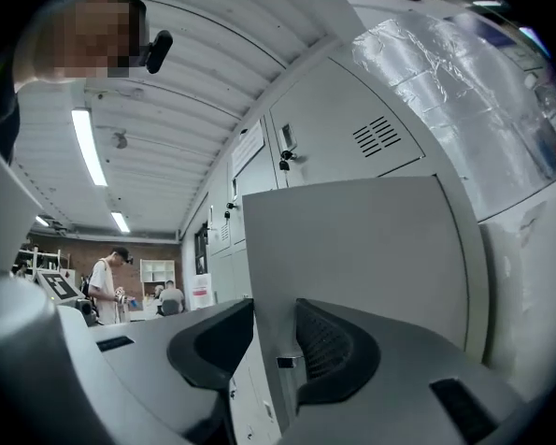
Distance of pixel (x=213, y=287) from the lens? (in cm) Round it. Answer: 64
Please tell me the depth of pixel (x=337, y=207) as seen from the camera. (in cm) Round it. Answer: 11
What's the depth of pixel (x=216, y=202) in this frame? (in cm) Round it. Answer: 70
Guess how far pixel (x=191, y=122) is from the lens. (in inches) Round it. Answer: 50
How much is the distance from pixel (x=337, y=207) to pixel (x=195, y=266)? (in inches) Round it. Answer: 178
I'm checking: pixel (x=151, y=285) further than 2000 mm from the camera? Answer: yes
